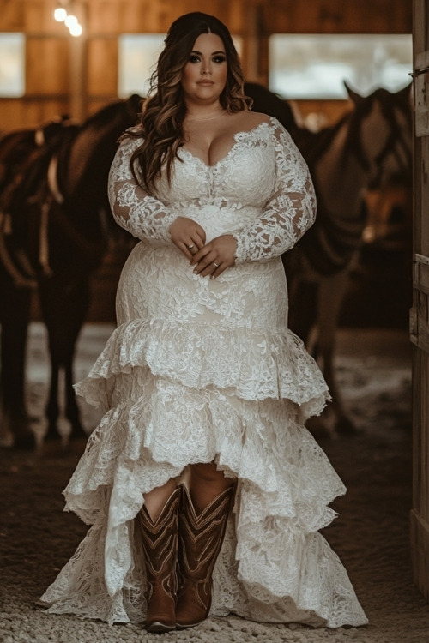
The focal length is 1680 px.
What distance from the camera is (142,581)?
17.5ft

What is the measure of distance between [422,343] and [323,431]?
14.8ft

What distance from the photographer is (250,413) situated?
5119 mm

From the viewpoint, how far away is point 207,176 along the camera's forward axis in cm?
514

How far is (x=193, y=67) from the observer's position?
5.19 m

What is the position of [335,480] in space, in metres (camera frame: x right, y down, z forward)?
(0.39, 0.51, 5.39)

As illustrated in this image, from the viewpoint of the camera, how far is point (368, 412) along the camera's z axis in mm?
11577

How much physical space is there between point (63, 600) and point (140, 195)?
1.33 m

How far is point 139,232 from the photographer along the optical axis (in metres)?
5.16

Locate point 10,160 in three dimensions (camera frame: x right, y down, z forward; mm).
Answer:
(-1218, -962, 10071)

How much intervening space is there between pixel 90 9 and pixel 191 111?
1274 cm

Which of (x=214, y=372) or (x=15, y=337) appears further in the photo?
(x=15, y=337)

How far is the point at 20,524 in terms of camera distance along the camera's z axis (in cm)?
726

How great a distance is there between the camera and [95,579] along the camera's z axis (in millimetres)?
5412

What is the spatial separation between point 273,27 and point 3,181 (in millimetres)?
8257

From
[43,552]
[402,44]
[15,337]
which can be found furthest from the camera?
[402,44]

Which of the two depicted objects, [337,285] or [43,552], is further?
[337,285]

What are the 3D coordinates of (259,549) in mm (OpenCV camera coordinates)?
(138, 696, 5147)

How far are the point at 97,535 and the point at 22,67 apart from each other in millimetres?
13157

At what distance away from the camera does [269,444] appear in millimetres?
5168

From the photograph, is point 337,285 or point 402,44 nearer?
point 337,285

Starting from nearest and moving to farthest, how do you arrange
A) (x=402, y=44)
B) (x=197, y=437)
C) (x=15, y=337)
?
(x=197, y=437) → (x=15, y=337) → (x=402, y=44)

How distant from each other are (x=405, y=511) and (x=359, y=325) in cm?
1050
